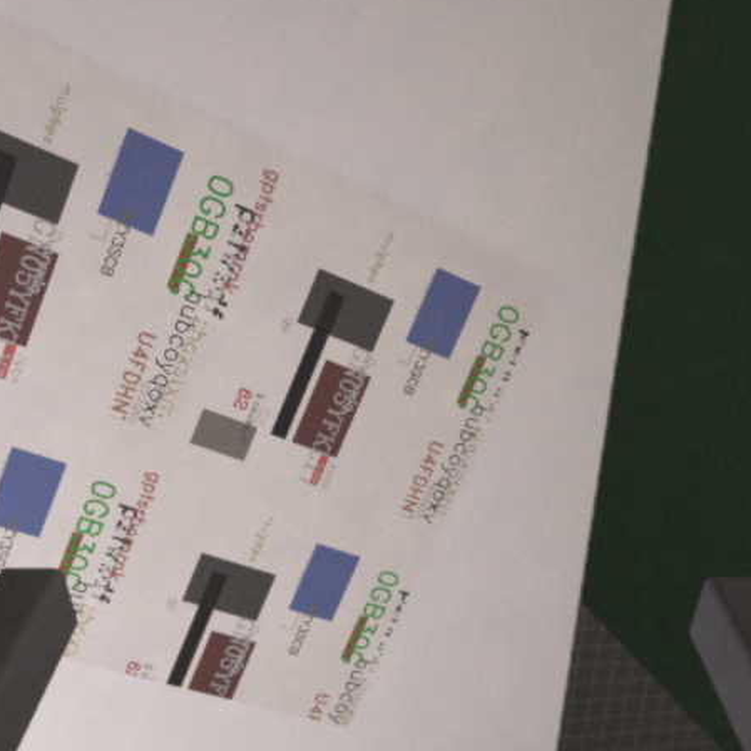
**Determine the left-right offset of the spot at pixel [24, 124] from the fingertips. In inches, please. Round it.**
Best guess: 5 inches left.

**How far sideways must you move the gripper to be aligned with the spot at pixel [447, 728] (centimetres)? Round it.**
It comes to 3 centimetres right.

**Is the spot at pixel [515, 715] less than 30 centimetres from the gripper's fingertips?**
Yes.

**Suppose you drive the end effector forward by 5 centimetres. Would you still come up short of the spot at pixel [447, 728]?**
Yes.

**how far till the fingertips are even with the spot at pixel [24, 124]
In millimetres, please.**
The spot at pixel [24, 124]: 161 millimetres.

